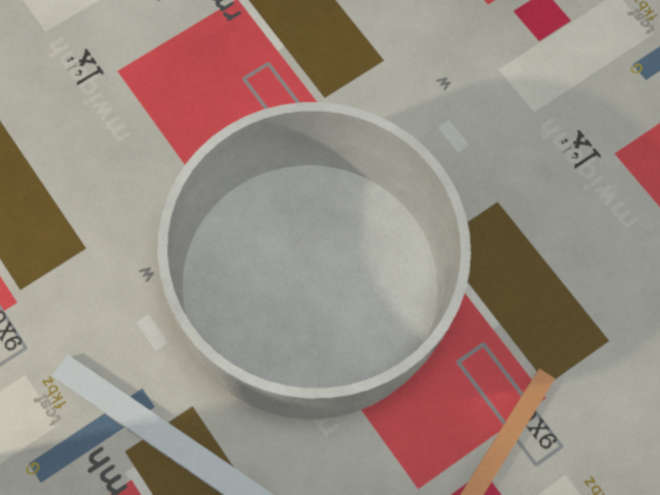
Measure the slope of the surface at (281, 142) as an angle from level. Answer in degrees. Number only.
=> 87
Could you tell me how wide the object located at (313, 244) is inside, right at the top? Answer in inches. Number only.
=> 5.3
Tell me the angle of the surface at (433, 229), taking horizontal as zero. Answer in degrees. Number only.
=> 86
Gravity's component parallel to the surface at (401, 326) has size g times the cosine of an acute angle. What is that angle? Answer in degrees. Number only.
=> 90
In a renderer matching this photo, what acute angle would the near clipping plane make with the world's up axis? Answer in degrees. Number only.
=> 71
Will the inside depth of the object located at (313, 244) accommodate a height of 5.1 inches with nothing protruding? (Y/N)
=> N
